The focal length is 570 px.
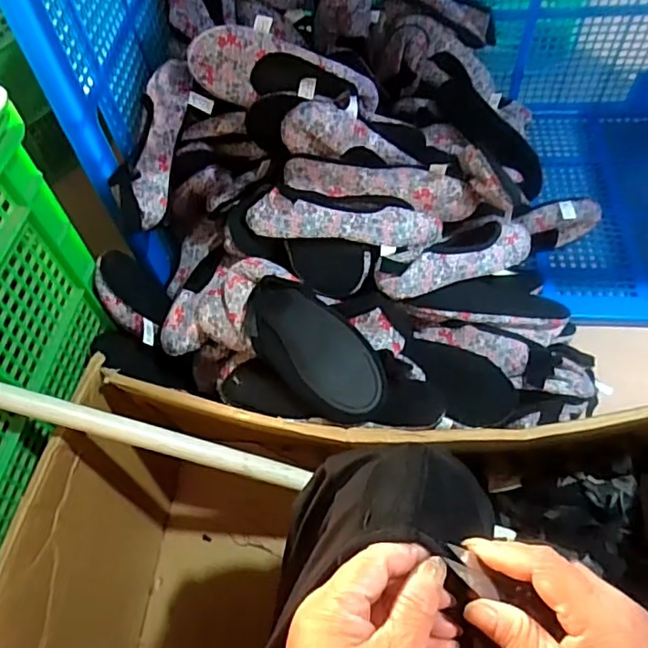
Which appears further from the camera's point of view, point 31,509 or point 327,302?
point 327,302

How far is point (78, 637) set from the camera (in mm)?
650

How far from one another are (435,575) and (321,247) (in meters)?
0.53

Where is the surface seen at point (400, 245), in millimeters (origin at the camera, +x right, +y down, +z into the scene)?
(102, -105, 767)

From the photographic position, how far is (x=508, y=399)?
0.71 meters

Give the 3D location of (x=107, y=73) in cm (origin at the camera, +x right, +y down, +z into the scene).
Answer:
(-28.1, -32.4, 74.5)

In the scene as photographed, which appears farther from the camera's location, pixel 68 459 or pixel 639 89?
pixel 639 89

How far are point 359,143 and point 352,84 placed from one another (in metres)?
0.08

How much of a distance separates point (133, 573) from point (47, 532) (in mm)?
196

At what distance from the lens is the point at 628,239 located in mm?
1035

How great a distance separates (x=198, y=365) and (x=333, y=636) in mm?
582

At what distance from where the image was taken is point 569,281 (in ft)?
3.27

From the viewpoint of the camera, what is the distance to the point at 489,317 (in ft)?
2.55

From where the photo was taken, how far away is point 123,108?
0.79m

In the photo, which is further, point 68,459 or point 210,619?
point 210,619

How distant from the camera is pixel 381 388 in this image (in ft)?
2.18

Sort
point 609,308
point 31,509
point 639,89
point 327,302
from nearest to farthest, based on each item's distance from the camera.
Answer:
point 31,509
point 327,302
point 609,308
point 639,89

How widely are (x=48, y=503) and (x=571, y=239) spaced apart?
2.943 feet

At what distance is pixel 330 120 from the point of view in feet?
2.47

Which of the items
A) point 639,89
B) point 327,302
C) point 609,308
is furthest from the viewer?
point 639,89

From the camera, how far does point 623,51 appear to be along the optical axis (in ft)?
3.82

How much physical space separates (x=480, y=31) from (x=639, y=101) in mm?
390

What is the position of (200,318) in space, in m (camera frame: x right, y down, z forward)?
(-0.157, -0.008, 0.730)
